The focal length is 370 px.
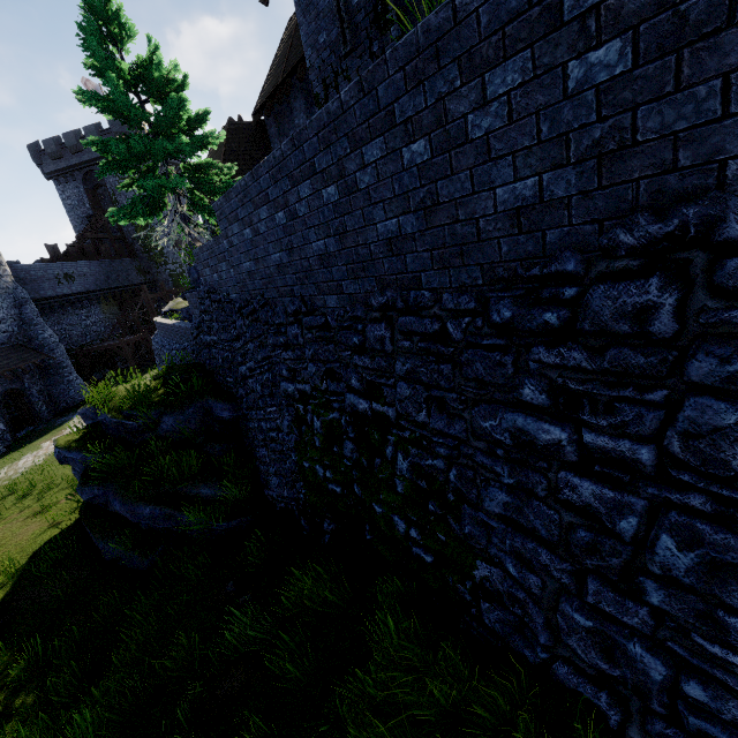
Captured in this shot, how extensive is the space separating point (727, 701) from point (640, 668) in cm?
43

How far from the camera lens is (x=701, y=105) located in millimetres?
1857

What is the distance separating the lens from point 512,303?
299cm

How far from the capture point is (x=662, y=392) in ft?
7.43

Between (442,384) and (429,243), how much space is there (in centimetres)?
139

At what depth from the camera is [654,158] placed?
207 centimetres

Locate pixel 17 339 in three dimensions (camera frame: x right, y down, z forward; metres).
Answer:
(-22.94, -1.92, 24.11)

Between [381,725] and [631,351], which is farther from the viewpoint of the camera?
[381,725]

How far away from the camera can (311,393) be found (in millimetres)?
6430

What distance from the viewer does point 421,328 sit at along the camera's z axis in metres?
3.85

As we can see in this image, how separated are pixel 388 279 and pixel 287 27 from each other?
20.4 meters

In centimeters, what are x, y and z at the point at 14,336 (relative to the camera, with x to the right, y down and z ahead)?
(-2297, -213, 2391)

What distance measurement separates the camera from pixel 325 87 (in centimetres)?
1048

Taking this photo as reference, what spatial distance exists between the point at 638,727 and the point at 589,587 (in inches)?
37.8

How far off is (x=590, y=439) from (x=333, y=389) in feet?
12.4

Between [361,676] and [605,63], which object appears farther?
[361,676]

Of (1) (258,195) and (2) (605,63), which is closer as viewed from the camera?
(2) (605,63)

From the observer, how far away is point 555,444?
115 inches

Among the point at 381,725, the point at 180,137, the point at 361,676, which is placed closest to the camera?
the point at 381,725

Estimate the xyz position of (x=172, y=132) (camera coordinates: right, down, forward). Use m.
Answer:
(-6.57, -7.92, 12.33)

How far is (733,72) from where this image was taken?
1740 millimetres

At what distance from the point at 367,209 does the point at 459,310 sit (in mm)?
1612

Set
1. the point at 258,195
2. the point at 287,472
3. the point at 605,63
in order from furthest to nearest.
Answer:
the point at 287,472 > the point at 258,195 > the point at 605,63
